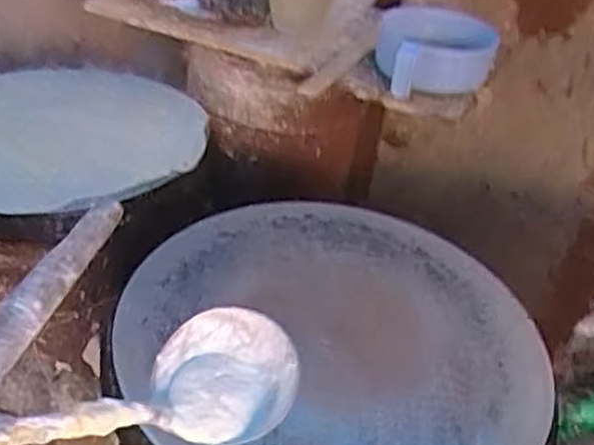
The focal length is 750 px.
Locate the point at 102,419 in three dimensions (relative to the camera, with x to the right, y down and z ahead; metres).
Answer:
(-0.106, 0.108, 0.398)

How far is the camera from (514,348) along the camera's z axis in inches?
25.71

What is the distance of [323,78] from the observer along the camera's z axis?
99.2cm

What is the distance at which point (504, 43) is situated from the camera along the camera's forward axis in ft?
3.687

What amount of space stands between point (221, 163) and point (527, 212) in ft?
1.766

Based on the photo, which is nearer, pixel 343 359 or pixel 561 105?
pixel 343 359

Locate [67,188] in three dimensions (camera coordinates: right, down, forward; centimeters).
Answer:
(-25.2, -3.8, 81.0)

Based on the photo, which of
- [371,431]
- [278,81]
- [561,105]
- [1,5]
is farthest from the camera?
[1,5]

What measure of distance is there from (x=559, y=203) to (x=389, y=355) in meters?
0.746

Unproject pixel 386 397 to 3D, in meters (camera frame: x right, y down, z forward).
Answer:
(0.071, 0.140, 0.595)

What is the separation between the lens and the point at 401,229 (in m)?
0.771

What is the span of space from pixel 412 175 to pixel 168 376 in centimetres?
98.4

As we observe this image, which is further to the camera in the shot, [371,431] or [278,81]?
[278,81]

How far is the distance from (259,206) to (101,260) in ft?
0.646

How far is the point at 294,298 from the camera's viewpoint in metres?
0.680

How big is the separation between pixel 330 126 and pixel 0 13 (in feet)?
2.226

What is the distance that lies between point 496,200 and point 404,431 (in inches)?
32.64

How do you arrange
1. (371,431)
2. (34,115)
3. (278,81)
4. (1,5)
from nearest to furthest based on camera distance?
(371,431) → (34,115) → (278,81) → (1,5)

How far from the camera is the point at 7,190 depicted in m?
0.786

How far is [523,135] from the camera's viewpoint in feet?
4.131

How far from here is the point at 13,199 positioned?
763 mm

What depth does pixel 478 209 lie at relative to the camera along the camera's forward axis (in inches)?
53.59

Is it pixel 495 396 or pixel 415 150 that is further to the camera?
pixel 415 150
